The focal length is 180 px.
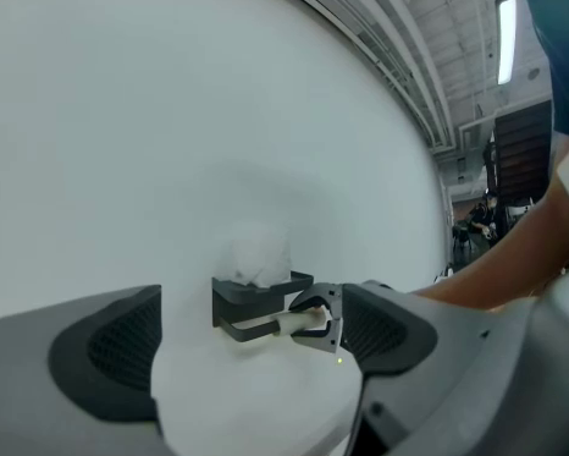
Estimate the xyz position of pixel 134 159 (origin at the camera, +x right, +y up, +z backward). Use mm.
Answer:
(-237, 105, -220)

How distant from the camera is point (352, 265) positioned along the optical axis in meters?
0.611

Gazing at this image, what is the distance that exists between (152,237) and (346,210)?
1.794 ft

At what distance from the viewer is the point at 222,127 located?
325 mm

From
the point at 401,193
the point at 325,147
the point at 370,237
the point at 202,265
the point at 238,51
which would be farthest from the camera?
the point at 401,193

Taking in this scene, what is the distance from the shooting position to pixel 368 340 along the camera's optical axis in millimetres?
73

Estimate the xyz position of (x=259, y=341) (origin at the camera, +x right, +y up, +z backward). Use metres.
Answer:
(-0.047, -0.249, -0.376)

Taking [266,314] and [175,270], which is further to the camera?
[266,314]

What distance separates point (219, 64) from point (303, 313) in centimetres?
57.7

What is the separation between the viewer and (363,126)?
0.786 m

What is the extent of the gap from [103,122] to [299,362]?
2.241ft

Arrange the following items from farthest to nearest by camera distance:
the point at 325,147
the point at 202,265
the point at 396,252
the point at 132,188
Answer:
the point at 396,252
the point at 325,147
the point at 202,265
the point at 132,188

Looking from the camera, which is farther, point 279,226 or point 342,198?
point 342,198

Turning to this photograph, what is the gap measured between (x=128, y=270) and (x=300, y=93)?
65.0cm

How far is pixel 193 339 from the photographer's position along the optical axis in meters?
0.285

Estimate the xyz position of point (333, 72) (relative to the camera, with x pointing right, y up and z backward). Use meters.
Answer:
(0.265, 0.713, -0.687)

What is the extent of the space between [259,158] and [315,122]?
0.934ft

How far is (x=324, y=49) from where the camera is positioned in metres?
0.676

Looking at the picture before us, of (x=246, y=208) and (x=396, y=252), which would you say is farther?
(x=396, y=252)

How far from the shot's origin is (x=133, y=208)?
0.224 meters

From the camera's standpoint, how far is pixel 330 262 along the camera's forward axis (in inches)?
20.92

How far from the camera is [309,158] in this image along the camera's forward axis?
1.631 feet

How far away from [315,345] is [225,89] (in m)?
0.532
